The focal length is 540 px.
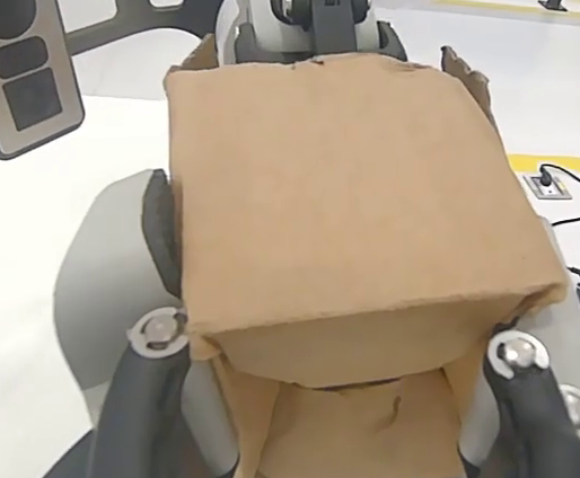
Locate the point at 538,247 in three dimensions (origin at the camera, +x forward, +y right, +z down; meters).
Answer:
(0.094, 0.045, 0.002)

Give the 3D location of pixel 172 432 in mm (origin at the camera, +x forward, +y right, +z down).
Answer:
(80, -17, 28)

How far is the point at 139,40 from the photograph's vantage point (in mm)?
2170

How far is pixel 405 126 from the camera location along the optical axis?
114 millimetres

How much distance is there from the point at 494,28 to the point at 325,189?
292.9cm

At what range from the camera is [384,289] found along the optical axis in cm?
9.0

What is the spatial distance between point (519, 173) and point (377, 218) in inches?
68.96

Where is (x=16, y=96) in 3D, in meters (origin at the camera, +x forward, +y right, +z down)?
(0.168, -0.082, -0.043)

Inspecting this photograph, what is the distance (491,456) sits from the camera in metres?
0.082

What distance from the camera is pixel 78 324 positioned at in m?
0.087

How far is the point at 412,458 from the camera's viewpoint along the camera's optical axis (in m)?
0.120

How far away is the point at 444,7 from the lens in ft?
9.242

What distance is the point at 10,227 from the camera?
413mm

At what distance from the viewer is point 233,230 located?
0.321 ft

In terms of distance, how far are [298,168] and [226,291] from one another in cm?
3.2

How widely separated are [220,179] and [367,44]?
0.075 metres

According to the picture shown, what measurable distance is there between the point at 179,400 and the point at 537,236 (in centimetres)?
6.8

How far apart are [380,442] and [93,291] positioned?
0.071 metres
